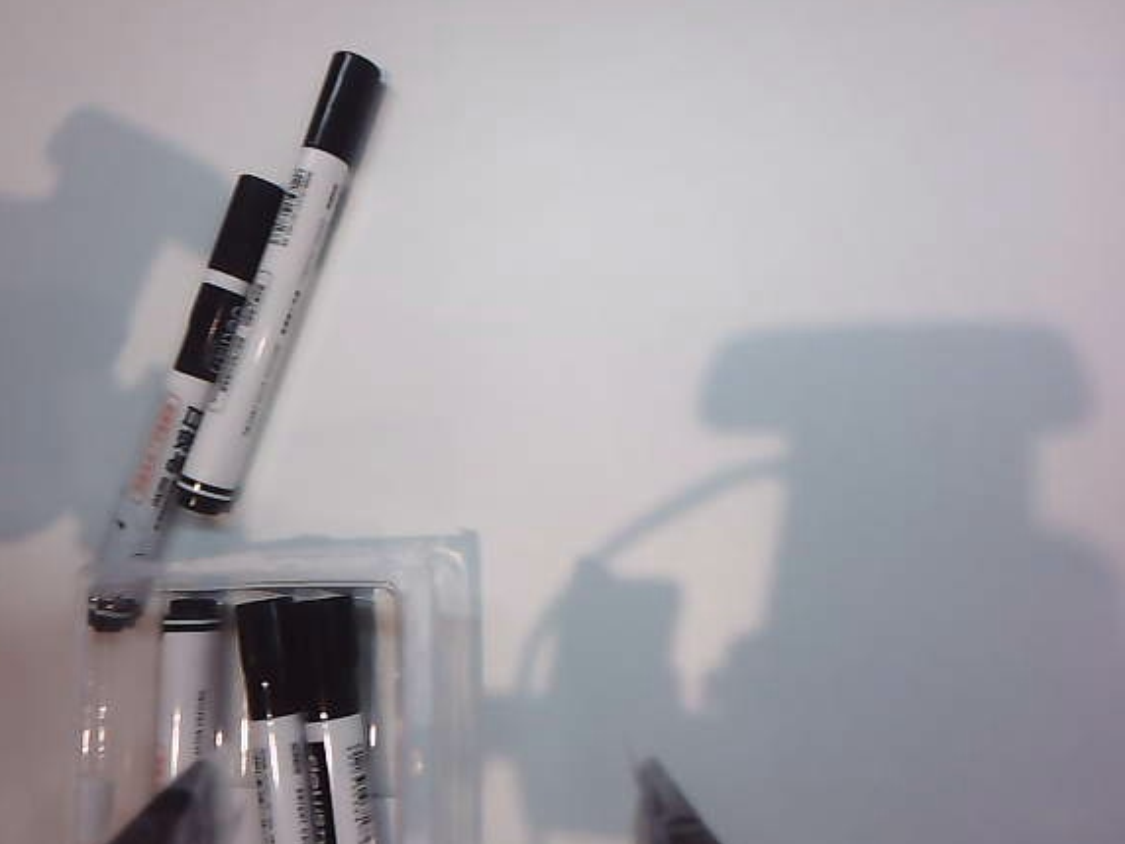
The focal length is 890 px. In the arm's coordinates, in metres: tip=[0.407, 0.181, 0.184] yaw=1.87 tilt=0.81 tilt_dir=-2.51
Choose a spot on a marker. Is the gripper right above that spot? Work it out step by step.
Marker: at (250, 375)
Where the gripper would land: (658, 672)
Offset right in the image: about -0.117 m
Offset up in the image: about 0.081 m
Image right, in the arm's axes = (cos(yaw), sin(yaw)) = (cos(1.87), sin(1.87)) = (-0.295, 0.956)
Image up, in the arm's axes = (-sin(yaw), cos(yaw)) = (-0.956, -0.295)
Move = offset right * image right + offset up * image up = -0.117 * (-0.295, 0.956) + 0.081 * (-0.956, -0.295) = (-0.043, -0.136) m
Goal = tip + move = (0.407, 0.181) + (-0.043, -0.136) = (0.364, 0.045) m
Length of the move = sqrt((-0.043)^2 + (-0.136)^2) = 0.143 m
Lined up (within 0.02 m)? 0.143 >= 0.02, so no
